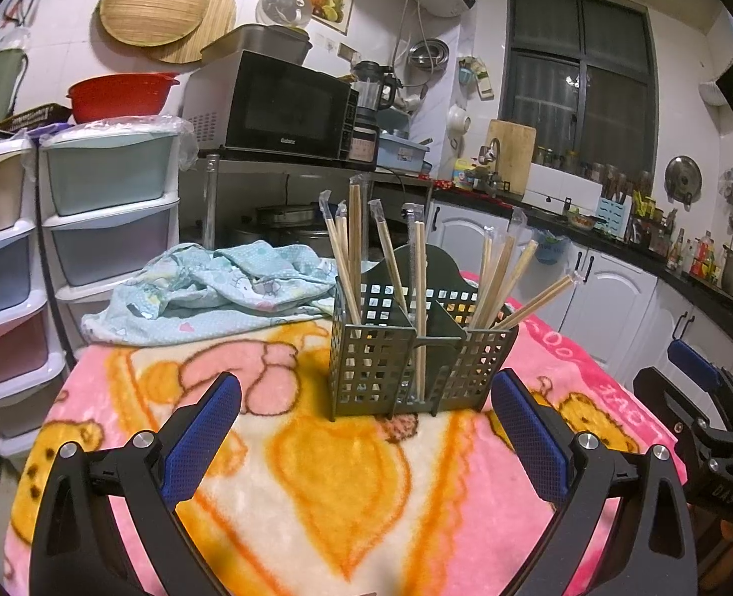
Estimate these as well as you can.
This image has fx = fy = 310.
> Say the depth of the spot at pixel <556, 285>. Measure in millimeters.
Somewhere near 244 millimeters.
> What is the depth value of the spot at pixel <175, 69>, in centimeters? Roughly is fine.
I'd say 62 centimeters.
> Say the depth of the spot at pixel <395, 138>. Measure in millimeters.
Maybe 1178 millimeters.
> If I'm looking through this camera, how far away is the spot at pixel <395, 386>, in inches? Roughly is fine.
That's 11 inches.
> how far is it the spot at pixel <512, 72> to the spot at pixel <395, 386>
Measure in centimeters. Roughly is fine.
Approximately 237 centimeters.
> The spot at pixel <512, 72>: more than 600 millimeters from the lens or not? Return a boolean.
True
